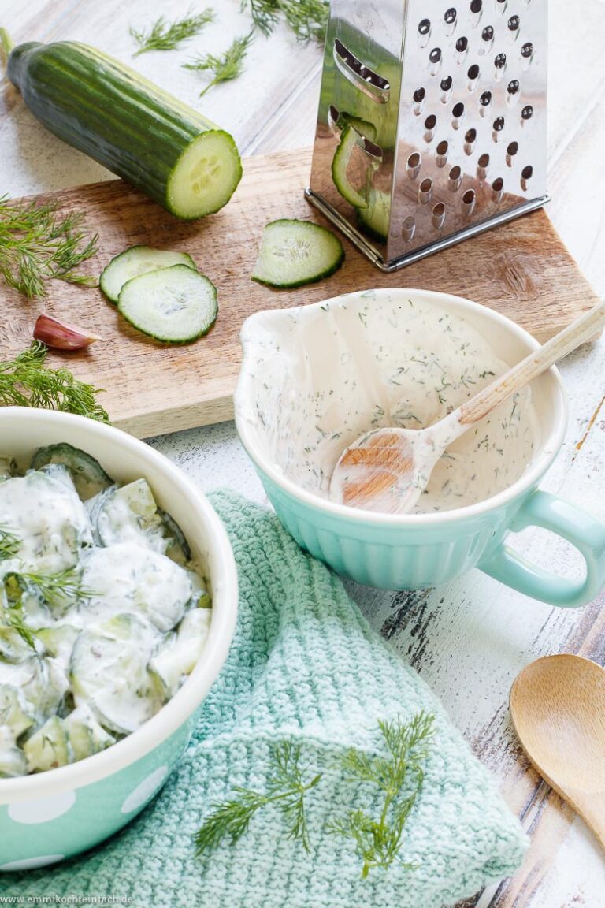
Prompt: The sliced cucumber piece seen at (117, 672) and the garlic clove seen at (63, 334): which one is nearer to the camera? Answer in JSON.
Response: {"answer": "sliced cucumber piece"}

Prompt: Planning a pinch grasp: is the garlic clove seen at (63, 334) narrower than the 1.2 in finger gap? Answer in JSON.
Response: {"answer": true}

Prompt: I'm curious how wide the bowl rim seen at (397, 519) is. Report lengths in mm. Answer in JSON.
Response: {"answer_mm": 132}

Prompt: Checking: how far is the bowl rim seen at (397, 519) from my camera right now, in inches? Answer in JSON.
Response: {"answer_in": 24.3}

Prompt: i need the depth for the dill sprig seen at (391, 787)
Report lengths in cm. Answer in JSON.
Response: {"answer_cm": 58.4}

